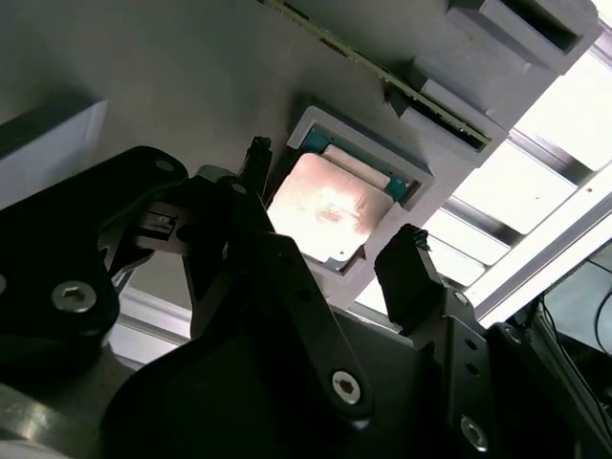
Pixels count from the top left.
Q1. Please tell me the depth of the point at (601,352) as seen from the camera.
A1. about 1.399 m

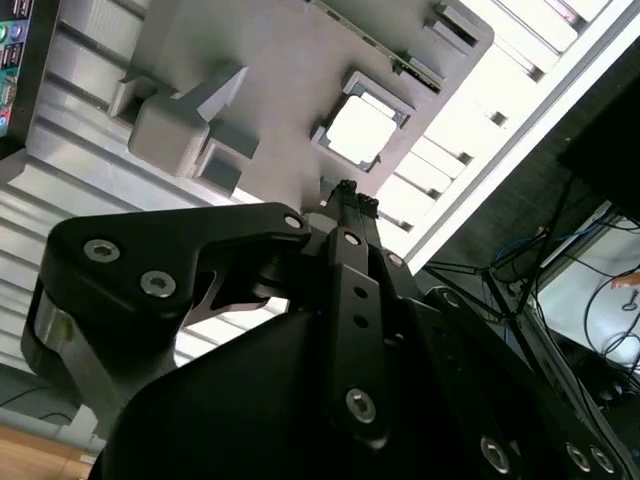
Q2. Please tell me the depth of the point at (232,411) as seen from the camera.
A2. about 0.061 m

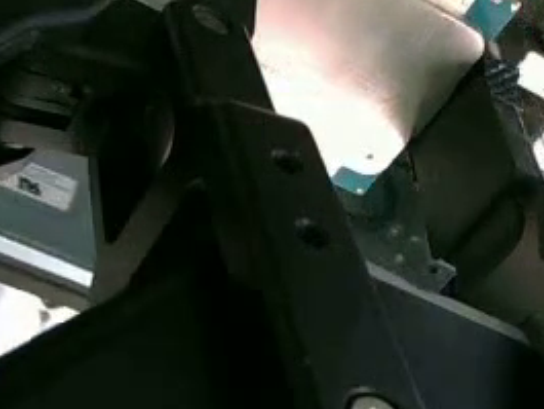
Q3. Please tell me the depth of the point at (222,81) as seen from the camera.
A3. about 0.097 m

